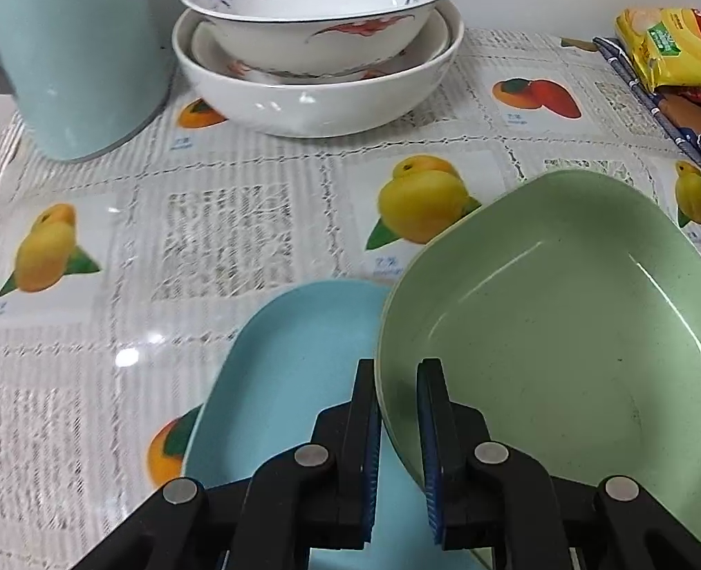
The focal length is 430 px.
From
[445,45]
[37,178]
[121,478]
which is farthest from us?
[37,178]

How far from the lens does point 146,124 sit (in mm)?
283

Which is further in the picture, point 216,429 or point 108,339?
point 108,339

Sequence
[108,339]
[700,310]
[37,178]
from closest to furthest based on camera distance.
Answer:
1. [700,310]
2. [108,339]
3. [37,178]

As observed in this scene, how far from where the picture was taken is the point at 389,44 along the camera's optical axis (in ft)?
0.70

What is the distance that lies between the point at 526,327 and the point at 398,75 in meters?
0.14

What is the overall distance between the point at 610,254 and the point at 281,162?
19.9 centimetres

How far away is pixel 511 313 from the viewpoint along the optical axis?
148 millimetres

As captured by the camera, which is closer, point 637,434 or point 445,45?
point 637,434

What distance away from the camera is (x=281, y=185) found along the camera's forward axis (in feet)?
0.83

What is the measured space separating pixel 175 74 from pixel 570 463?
38.7cm

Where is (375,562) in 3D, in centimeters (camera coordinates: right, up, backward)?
(0.7, -12.0, -15.6)

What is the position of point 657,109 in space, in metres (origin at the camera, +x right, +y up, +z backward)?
(0.299, 0.173, -0.313)

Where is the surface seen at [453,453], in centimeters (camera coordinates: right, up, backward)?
(2.0, -3.4, -7.9)

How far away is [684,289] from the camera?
0.454ft

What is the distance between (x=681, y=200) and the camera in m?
0.26

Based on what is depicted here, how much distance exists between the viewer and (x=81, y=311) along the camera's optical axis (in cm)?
20.9

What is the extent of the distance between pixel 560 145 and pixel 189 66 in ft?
0.85

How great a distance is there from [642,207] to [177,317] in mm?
225

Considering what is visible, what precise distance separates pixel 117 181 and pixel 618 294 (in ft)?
0.98

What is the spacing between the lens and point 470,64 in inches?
12.90

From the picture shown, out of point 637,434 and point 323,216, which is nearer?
point 637,434

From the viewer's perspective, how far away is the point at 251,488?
0.07 m
